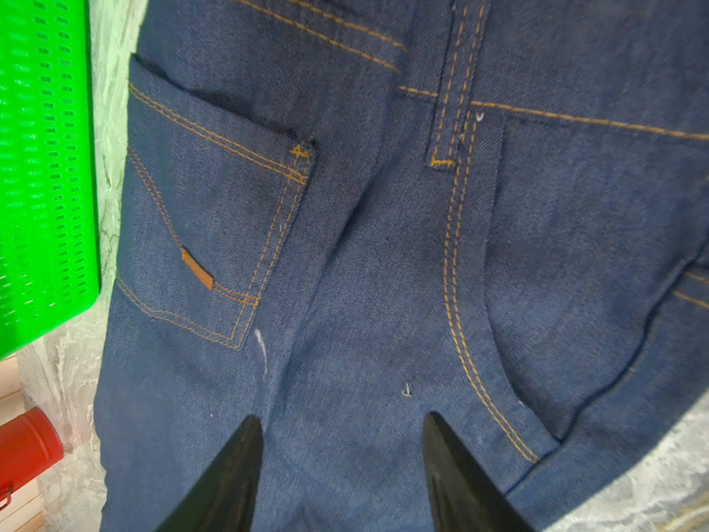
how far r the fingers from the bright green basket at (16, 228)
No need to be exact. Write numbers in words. Twenty-five centimetres
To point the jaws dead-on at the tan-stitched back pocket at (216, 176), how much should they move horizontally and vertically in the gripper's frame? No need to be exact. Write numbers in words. Left six centimetres, then up six centimetres
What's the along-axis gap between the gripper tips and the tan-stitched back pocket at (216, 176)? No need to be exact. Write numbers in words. Nine centimetres
